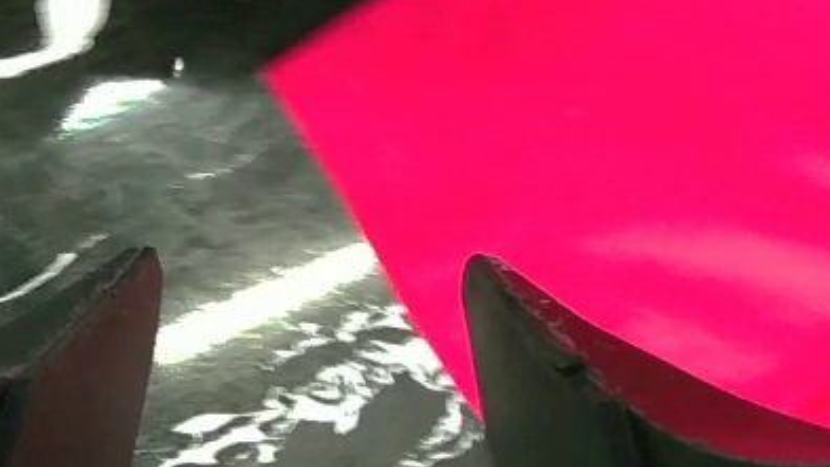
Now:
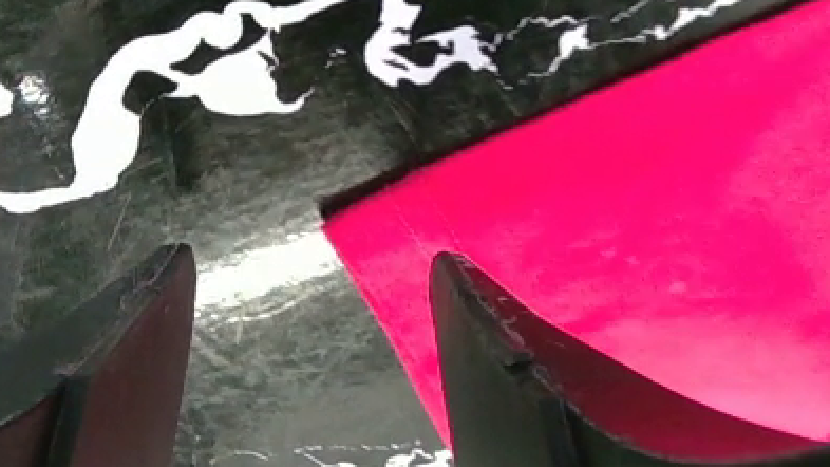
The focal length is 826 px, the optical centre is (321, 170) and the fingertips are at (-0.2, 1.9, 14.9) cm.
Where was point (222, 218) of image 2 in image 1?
[180, 74]
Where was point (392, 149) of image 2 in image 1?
[323, 1]
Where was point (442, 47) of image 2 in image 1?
out of view
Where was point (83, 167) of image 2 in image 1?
[58, 31]
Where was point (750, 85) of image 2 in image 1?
out of view
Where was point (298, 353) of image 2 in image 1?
[257, 209]
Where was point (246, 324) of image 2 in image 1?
[208, 180]
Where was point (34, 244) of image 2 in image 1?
[20, 108]
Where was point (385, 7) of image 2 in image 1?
out of view
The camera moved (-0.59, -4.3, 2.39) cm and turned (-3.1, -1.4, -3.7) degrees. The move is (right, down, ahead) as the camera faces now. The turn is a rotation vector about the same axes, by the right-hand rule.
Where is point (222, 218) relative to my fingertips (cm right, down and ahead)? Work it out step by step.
Match in image 1: (180, 74)
Lens distortion: small
With the camera's turn undone = (180, 74) rotated by (3.1, 1.4, 3.7) degrees = (208, 21)
Parallax in y = 21 - 218 = -197 px
Pixels from centre = 21 - 170 = -149 px
Depth = (focal length × move down - pixels from centre × move ahead) / parallax = (826 × (-4.3) - (-149) × 2.39) / (-197) = (-3551.8 - (-356.11)) / (-197) = -3195.69 / (-197) = 16.2 cm
Right of the camera = (x - centre x) × depth / focal length = (222 - 321) × 16.2 / 826 = -1.9 cm
Down from the camera = (y - centre y) × depth / focal length = (218 - 170) × 16.2 / 826 = 0.9 cm
From the fingertips = (right, down, depth) - fingertips = (-1.9, 0.9, 16.2) - (-0.2, 1.9, 14.9) = (-1.7, -1.0, 1.3) cm
Between the fingers? no
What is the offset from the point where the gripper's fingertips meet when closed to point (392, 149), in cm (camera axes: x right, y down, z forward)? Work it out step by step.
Match in image 1: (323, 1)
Lens distortion: small
With the camera's turn undone = (323, 1) rotated by (3.1, 1.4, 3.7) degrees = (356, -45)
Parallax in y = -45 - 149 = -194 px
Pixels from centre = -45 - 170 = -215 px
Depth = (focal length × move down - pixels from centre × move ahead) / parallax = (826 × (-4.3) - (-215) × 2.39) / (-194) = (-3551.8 - (-513.85)) / (-194) = -3037.95 / (-194) = 15.7 cm
Right of the camera = (x - centre x) × depth / focal length = (392 - 321) × 15.7 / 826 = 1.3 cm
Down from the camera = (y - centre y) × depth / focal length = (149 - 170) × 15.7 / 826 = -0.4 cm
From the fingertips = (right, down, depth) - fingertips = (1.3, -0.4, 15.7) - (-0.2, 1.9, 14.9) = (1.5, -2.3, 0.8) cm
Between the fingers? no
